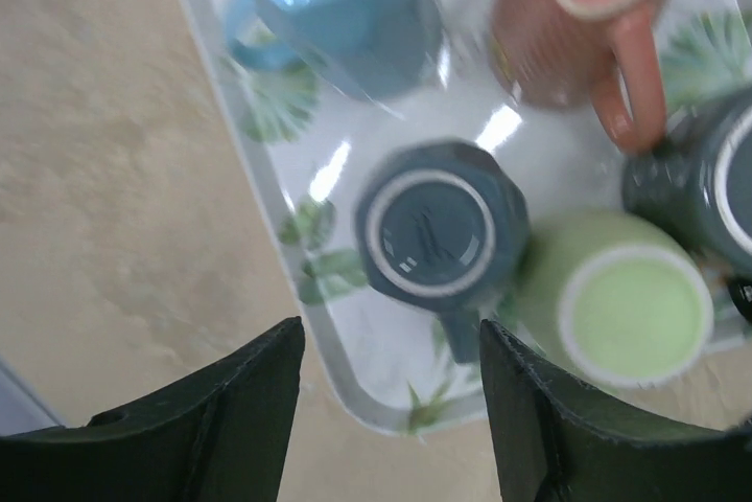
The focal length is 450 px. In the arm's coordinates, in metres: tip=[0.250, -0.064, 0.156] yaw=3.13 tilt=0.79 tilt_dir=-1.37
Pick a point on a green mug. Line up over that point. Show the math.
Green mug: at (615, 302)
Going straight down, the gripper lands at: (408, 313)
Gap right in the image ~ 0.077 m
Gap up in the image ~ 0.006 m
Image right, in the arm's axes = (cos(yaw), sin(yaw)) = (cos(3.13), sin(3.13)) = (-1.000, 0.012)
Image up, in the arm's axes = (-sin(yaw), cos(yaw)) = (-0.012, -1.000)
Move = gap right * image right + gap up * image up = 0.077 * (-1.000, 0.012) + 0.006 * (-0.012, -1.000) = (-0.077, -0.005) m
Goal = tip + move = (0.250, -0.064) + (-0.077, -0.005) = (0.173, -0.069) m
Length of the move = sqrt((-0.077)**2 + (-0.005)**2) = 0.077 m
Already lined up (within 0.02 m)? 0.077 >= 0.02, so no
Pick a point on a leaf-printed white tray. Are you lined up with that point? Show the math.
Leaf-printed white tray: at (314, 136)
Going straight down, the gripper lands at: (408, 313)
Gap right in the image ~ -0.085 m
Gap up in the image ~ 0.090 m
Image right, in the arm's axes = (cos(yaw), sin(yaw)) = (cos(3.13), sin(3.13)) = (-1.000, 0.012)
Image up, in the arm's axes = (-sin(yaw), cos(yaw)) = (-0.012, -1.000)
Move = gap right * image right + gap up * image up = -0.085 * (-1.000, 0.012) + 0.090 * (-0.012, -1.000) = (0.084, -0.091) m
Goal = tip + move = (0.250, -0.064) + (0.084, -0.091) = (0.334, -0.155) m
Length of the move = sqrt(0.084**2 + (-0.091)**2) = 0.124 m
Lined up (within 0.02 m)? 0.124 >= 0.02, so no
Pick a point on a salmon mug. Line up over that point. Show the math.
Salmon mug: at (563, 41)
Going straight down, the gripper lands at: (408, 313)
Gap right in the image ~ 0.058 m
Gap up in the image ~ 0.109 m
Image right, in the arm's axes = (cos(yaw), sin(yaw)) = (cos(3.13), sin(3.13)) = (-1.000, 0.012)
Image up, in the arm's axes = (-sin(yaw), cos(yaw)) = (-0.012, -1.000)
Move = gap right * image right + gap up * image up = 0.058 * (-1.000, 0.012) + 0.109 * (-0.012, -1.000) = (-0.059, -0.108) m
Goal = tip + move = (0.250, -0.064) + (-0.059, -0.108) = (0.191, -0.172) m
Length of the move = sqrt((-0.059)**2 + (-0.108)**2) = 0.123 m
Already lined up (within 0.02 m)? 0.123 >= 0.02, so no
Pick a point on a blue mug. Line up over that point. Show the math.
Blue mug: at (367, 42)
Going straight down, the gripper lands at: (408, 313)
Gap right in the image ~ -0.026 m
Gap up in the image ~ 0.115 m
Image right, in the arm's axes = (cos(yaw), sin(yaw)) = (cos(3.13), sin(3.13)) = (-1.000, 0.012)
Image up, in the arm's axes = (-sin(yaw), cos(yaw)) = (-0.012, -1.000)
Move = gap right * image right + gap up * image up = -0.026 * (-1.000, 0.012) + 0.115 * (-0.012, -1.000) = (0.025, -0.115) m
Goal = tip + move = (0.250, -0.064) + (0.025, -0.115) = (0.275, -0.179) m
Length of the move = sqrt(0.025**2 + (-0.115)**2) = 0.118 m
Already lined up (within 0.02 m)? 0.118 >= 0.02, so no
